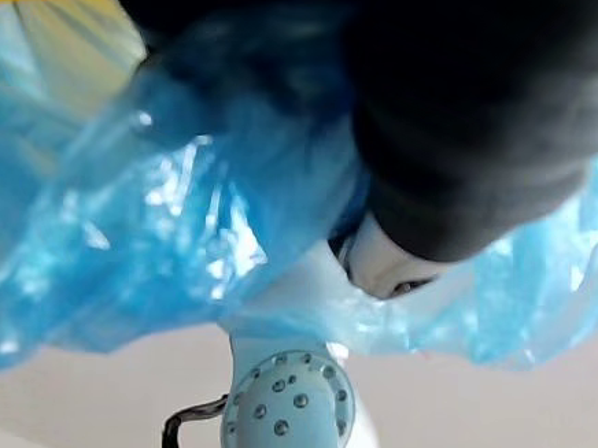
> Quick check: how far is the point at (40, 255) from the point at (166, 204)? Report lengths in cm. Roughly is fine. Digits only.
3
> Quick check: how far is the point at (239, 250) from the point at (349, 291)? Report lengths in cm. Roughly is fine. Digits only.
4
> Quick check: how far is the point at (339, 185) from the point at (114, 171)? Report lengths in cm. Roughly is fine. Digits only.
4
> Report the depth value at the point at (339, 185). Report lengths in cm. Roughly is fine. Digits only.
8
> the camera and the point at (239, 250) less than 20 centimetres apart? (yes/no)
yes
